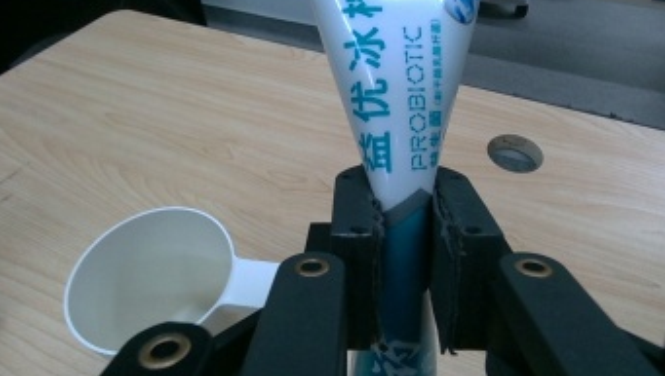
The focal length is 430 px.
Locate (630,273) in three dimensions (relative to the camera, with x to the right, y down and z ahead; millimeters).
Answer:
(211, 61, 286)

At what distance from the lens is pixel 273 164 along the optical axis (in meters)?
0.376

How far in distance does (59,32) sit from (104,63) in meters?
1.167

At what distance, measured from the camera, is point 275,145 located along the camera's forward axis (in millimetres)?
392

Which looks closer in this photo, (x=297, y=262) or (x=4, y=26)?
(x=297, y=262)

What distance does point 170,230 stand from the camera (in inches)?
9.10

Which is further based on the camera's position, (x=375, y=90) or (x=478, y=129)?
(x=478, y=129)

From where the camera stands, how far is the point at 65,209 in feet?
1.177

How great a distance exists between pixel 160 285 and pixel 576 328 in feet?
0.792

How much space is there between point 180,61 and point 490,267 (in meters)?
0.494

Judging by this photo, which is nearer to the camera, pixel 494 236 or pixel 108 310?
pixel 494 236

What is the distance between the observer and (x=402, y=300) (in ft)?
0.300

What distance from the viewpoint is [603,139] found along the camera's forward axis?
1.229 feet

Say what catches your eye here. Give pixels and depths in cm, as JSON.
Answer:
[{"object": "toothpaste tube", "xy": [392, 65], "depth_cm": 7.7}]

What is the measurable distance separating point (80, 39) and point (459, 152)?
1.579 ft

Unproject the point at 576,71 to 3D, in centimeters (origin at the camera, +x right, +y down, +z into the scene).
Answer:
(87.3, -41.9, 144.0)

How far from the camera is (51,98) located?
46.0 cm

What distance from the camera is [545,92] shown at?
1.369 meters
